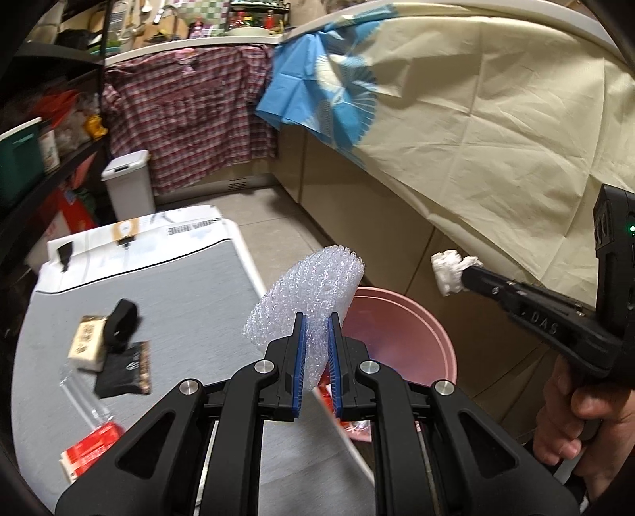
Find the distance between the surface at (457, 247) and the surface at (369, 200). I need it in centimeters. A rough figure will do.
27 cm

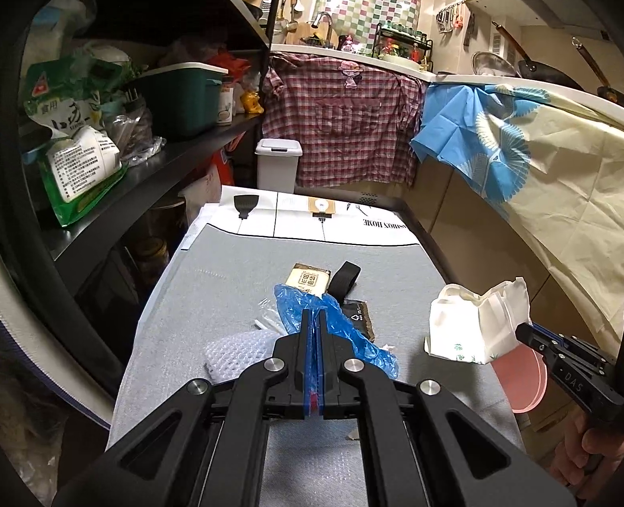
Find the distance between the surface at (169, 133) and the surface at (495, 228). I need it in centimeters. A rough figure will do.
90 cm

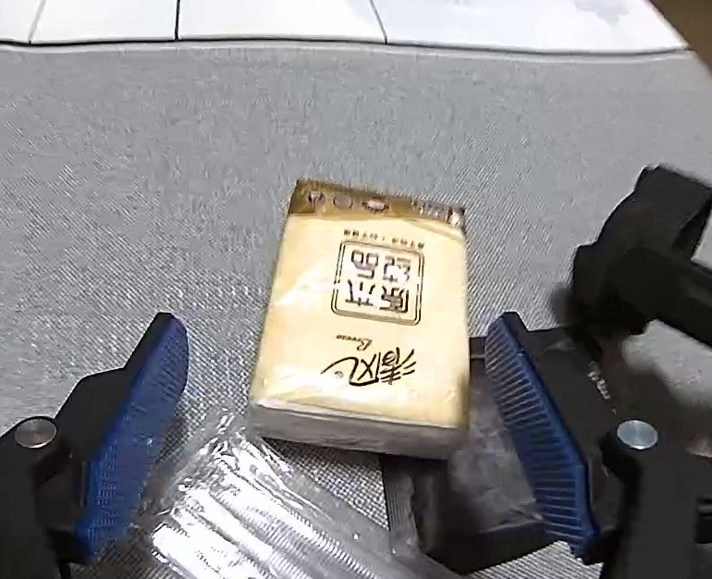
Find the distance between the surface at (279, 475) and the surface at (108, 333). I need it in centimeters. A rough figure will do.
6 cm

